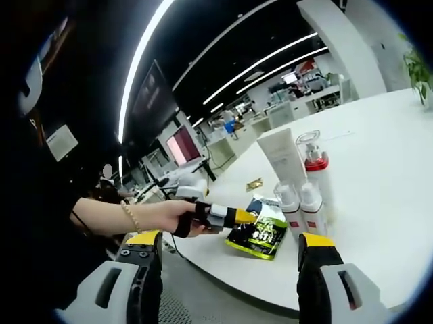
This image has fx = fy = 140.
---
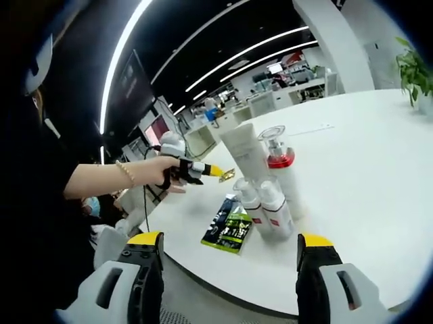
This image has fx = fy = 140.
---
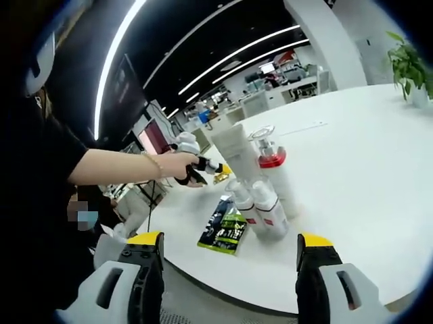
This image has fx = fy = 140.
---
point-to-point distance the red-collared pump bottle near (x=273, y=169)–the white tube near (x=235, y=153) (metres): 0.06
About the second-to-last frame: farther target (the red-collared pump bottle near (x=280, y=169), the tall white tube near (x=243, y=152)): tall white tube
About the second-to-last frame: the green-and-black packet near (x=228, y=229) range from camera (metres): 0.29
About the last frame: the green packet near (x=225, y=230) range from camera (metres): 0.29
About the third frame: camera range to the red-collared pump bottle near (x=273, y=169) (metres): 0.19
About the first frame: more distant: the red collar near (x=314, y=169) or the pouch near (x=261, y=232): pouch
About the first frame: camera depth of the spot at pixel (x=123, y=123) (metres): 2.53
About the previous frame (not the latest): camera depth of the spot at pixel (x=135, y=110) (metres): 0.70
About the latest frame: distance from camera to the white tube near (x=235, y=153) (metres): 0.22
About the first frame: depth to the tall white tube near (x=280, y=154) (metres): 0.21
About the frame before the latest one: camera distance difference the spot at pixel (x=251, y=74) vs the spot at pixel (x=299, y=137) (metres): 4.12
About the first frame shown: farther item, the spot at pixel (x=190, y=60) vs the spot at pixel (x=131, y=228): spot at pixel (x=190, y=60)
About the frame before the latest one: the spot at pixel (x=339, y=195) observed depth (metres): 0.21
